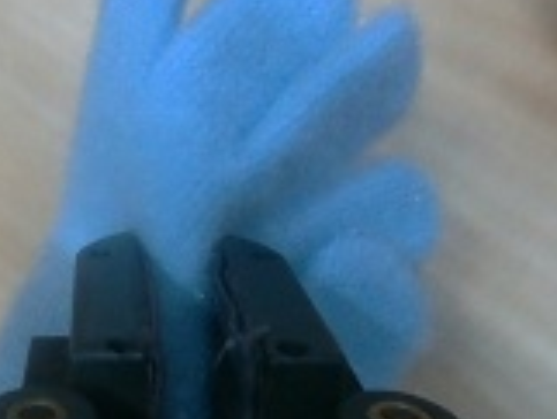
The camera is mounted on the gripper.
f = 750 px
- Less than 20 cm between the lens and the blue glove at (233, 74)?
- yes
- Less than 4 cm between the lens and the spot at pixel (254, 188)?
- no
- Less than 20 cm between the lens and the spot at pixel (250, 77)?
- yes
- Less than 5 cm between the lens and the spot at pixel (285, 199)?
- no
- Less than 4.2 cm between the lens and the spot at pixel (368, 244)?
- no
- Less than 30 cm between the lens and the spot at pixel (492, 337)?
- yes
